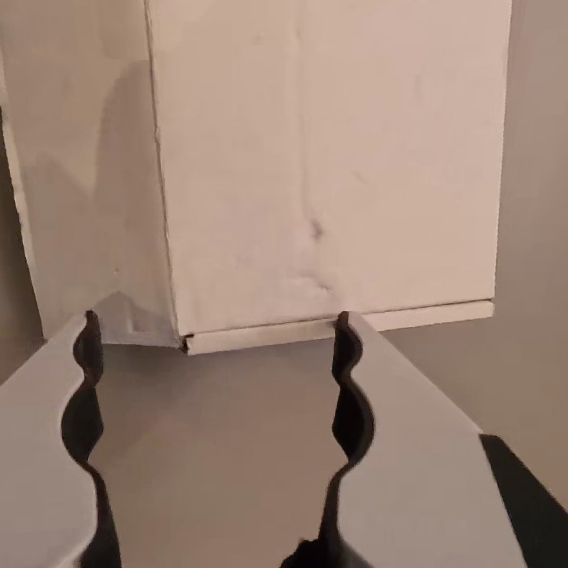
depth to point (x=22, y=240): 165 millimetres
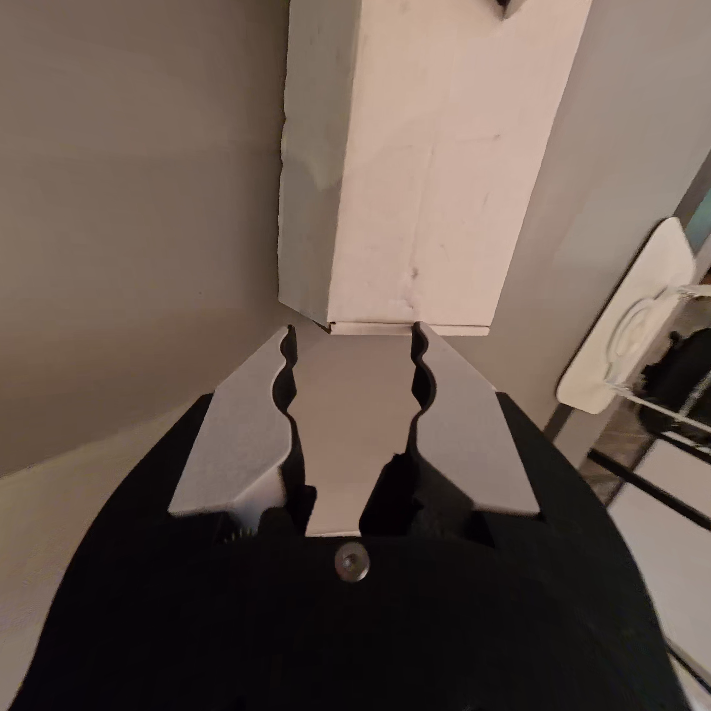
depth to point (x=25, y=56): 100 millimetres
